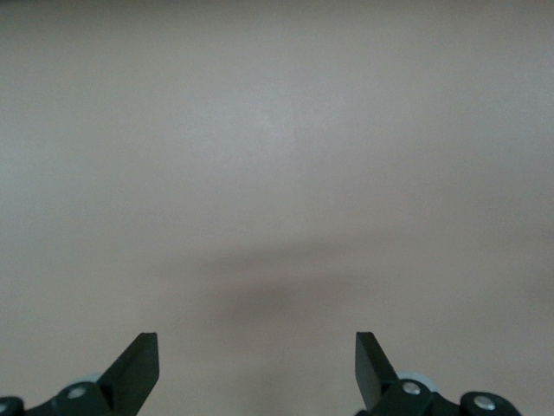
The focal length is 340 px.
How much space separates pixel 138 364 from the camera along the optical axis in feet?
0.427

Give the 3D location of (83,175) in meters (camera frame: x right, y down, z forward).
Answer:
(-0.341, -0.063, 0.579)

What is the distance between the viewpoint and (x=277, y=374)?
63.0cm

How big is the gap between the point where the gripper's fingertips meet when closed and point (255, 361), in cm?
51.4

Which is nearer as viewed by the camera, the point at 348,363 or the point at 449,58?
the point at 449,58

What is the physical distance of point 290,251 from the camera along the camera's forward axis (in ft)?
1.975

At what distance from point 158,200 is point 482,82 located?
1.932 ft

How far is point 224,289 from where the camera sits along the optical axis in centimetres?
61.1

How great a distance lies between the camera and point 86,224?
1.942 feet

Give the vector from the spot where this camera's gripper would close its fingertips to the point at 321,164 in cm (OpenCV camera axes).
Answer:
(8.3, -14.4, 41.6)

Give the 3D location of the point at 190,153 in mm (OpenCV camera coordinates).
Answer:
(-153, -99, 576)

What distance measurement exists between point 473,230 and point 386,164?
0.655 feet

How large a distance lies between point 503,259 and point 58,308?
81.8 cm

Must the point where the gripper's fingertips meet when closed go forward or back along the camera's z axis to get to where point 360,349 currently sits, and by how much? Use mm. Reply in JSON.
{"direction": "back", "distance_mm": 24}

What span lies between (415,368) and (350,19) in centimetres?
63.4

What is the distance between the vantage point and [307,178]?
585mm

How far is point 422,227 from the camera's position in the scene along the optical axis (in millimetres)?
595

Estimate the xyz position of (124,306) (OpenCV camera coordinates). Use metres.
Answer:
(-0.285, 0.173, 0.612)

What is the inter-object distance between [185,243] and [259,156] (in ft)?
0.662

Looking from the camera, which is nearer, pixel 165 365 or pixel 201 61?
pixel 201 61

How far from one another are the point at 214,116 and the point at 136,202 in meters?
0.203

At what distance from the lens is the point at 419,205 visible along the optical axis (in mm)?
590

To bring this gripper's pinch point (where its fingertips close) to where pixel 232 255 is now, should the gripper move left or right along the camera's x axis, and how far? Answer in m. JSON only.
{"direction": "left", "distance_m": 0.074}

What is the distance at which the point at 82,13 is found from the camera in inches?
21.51
